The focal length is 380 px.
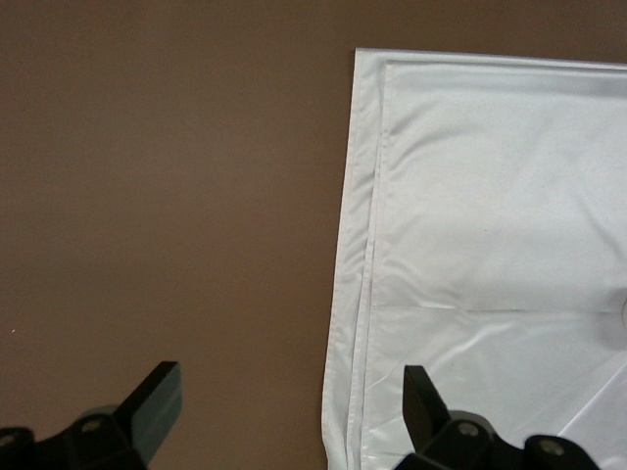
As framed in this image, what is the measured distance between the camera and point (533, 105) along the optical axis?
531mm

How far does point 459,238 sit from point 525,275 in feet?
0.376

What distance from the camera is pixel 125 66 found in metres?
0.550

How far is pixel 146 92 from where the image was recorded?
0.554 metres

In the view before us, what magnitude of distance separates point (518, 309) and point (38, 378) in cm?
77.1

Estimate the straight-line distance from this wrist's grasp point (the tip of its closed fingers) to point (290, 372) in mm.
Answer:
459

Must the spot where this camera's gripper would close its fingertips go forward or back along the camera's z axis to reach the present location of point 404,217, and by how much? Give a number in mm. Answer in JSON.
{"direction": "forward", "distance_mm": 394}

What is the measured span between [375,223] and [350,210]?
0.140ft

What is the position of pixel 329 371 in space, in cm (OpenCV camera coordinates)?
(2.0, 20.7, 59.3)

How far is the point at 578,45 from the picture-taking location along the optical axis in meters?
0.521

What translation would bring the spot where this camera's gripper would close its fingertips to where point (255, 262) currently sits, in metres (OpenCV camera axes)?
(-0.083, -0.026, 0.414)

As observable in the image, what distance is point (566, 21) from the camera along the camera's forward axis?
0.518 m

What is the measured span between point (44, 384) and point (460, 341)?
26.48 inches

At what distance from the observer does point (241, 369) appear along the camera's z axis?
1.969 feet

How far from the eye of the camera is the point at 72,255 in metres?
0.588

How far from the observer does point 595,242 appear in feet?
1.813

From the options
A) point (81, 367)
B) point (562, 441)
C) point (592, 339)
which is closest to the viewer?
point (562, 441)

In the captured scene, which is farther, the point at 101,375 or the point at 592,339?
the point at 101,375

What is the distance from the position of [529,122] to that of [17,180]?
766mm

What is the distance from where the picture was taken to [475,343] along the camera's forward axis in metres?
0.578

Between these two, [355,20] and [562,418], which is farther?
[562,418]

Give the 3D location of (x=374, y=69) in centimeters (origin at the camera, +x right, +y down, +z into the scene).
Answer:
(8.2, -24.1, 53.4)

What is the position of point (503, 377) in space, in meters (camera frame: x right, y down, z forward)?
(0.289, 0.214, 0.583)

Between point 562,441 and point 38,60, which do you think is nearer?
point 562,441

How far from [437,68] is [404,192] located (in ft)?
0.585

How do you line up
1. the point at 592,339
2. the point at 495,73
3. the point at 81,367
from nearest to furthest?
the point at 495,73 → the point at 592,339 → the point at 81,367

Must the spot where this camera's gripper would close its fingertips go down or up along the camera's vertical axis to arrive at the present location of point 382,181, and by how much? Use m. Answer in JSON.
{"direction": "up", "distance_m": 0.146}
